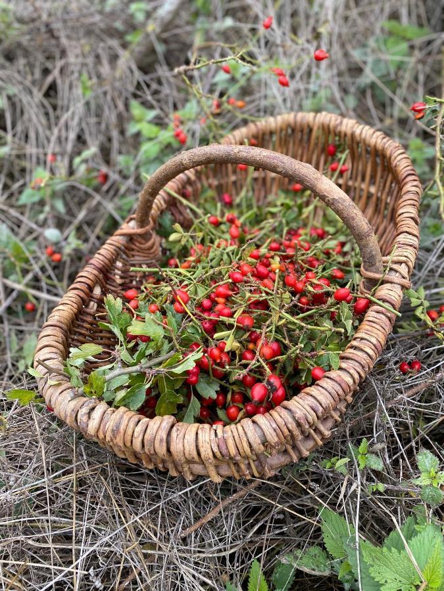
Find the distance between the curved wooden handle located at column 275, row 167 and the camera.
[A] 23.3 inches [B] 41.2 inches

[A]

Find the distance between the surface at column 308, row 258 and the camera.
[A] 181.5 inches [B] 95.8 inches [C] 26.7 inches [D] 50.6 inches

[C]

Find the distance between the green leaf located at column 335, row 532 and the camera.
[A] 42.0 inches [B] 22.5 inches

[B]

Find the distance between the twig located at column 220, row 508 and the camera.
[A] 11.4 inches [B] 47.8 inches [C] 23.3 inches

[C]

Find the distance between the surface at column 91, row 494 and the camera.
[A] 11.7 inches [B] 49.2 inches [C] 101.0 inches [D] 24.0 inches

[D]

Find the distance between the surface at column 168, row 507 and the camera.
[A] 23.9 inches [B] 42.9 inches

[A]

